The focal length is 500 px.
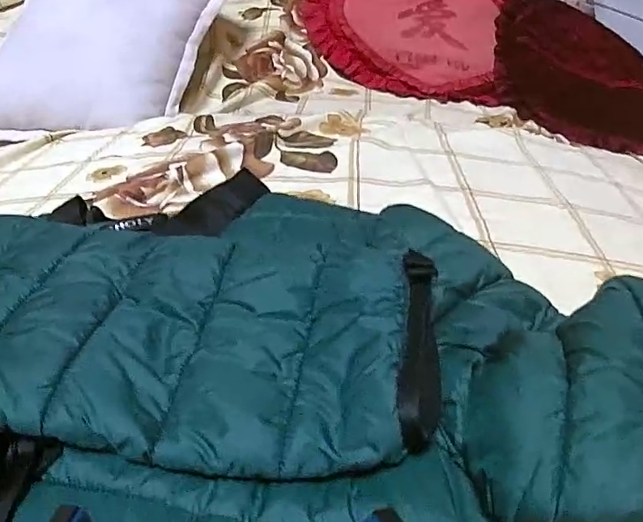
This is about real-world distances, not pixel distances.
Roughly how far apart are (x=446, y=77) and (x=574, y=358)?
796 mm

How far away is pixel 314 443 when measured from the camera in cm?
16.9

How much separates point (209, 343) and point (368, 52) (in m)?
0.829

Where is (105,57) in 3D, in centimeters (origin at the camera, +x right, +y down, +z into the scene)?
(-30.3, -33.1, 66.5)

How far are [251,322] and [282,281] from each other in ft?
0.094

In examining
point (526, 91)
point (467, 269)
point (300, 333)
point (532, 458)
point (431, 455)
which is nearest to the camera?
point (532, 458)

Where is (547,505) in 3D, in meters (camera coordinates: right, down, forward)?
(0.081, 0.075, 0.141)

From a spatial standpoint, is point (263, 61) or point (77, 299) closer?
point (77, 299)

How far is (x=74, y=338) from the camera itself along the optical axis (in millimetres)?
197

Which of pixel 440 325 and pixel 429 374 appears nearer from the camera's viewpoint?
pixel 429 374

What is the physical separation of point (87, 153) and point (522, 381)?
0.556 metres

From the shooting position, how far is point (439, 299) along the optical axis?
0.249 m

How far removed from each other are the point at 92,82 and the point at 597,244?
677 millimetres

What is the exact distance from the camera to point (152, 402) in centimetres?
18.0

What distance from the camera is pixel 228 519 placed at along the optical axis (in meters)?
0.157

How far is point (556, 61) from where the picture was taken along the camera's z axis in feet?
2.825

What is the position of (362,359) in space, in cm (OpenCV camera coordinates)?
(1.6, 3.8, 18.9)

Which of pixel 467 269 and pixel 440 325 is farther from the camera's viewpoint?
pixel 467 269

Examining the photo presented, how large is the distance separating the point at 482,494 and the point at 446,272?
13.2cm

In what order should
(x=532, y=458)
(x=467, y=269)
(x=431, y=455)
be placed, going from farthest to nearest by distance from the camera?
(x=467, y=269) > (x=431, y=455) > (x=532, y=458)

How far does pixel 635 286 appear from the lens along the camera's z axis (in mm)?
220

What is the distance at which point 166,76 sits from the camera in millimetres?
699

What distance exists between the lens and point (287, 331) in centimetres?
21.7
